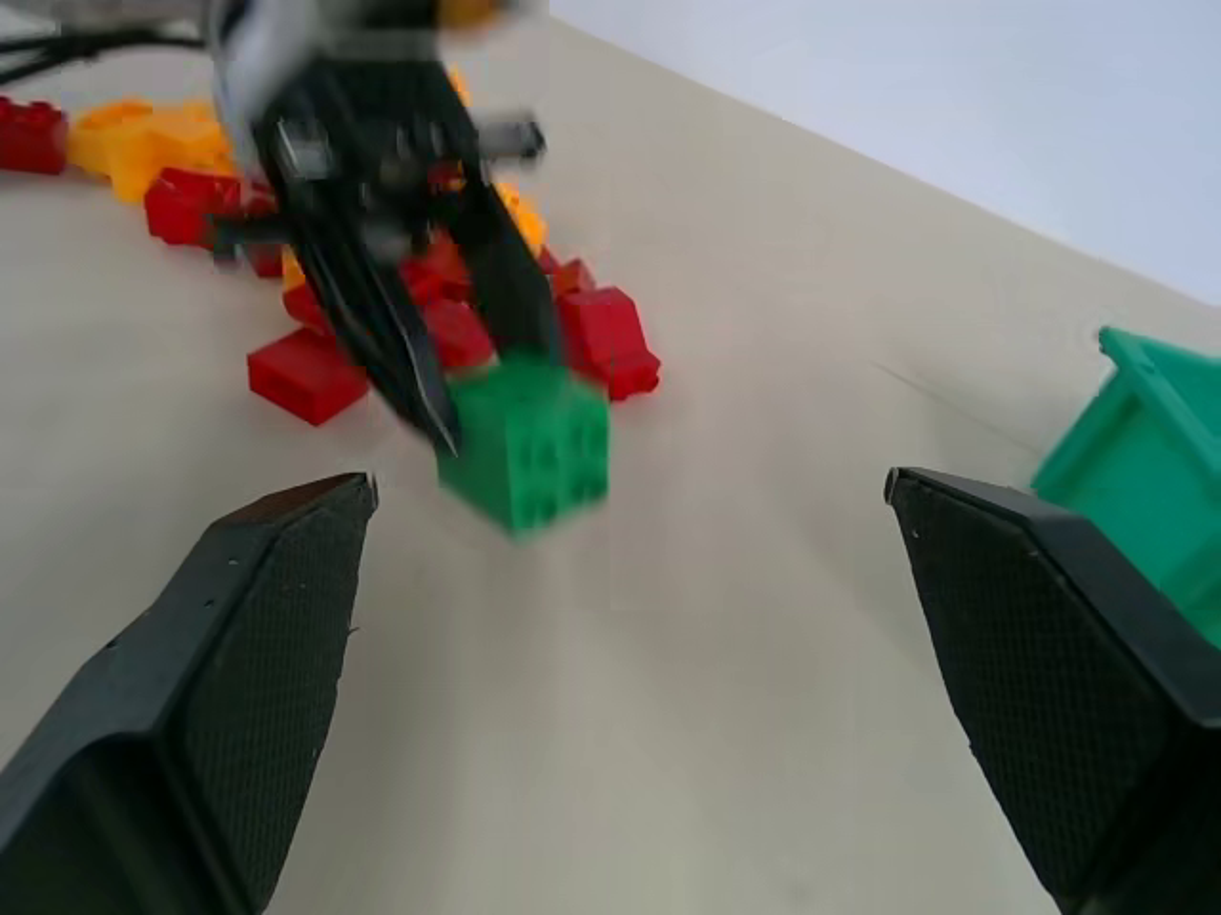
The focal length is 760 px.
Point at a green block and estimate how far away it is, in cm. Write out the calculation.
Position in the image: (531, 443)
Edge pixels: (462, 446), (609, 446)
Apparent size = 609 - 462 = 147 px
True size ≈ 4.0 cm
Distance from the camera = focal length · true size / apparent size = 760 · 4.0 / 147 = 20.7 cm
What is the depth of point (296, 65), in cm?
18.0
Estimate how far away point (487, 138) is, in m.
0.21
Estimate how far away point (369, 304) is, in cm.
18.7
